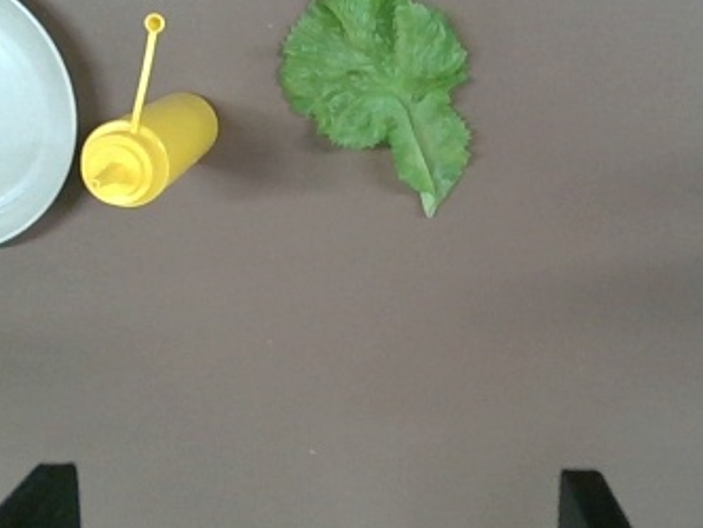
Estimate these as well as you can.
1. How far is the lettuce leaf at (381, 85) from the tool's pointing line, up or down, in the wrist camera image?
3.4 inches up
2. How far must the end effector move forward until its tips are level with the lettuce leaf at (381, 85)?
15.9 inches
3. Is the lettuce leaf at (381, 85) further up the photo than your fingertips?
Yes
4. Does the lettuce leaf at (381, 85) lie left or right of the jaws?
Right
